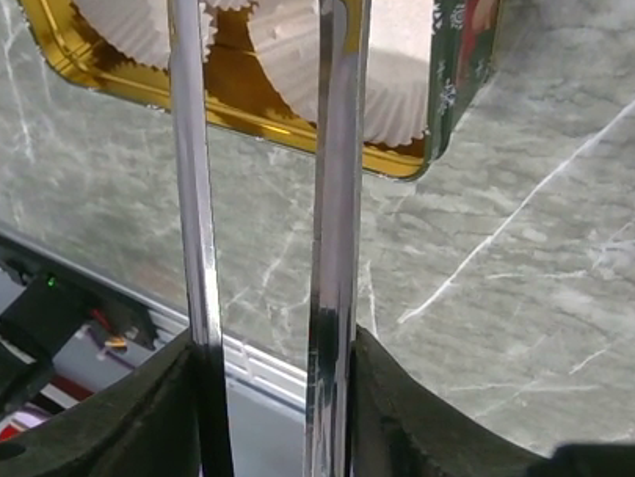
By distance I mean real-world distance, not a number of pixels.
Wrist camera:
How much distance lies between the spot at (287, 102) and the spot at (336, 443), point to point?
It comes to 5.5 inches.
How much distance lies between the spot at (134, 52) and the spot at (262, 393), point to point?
It comes to 13.6 inches.
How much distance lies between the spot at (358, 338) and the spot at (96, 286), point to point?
It comes to 18.3 inches.
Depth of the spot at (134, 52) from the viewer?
The camera is 10.2 inches from the spot at (134, 52).
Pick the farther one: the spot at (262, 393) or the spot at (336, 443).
The spot at (262, 393) is further away.
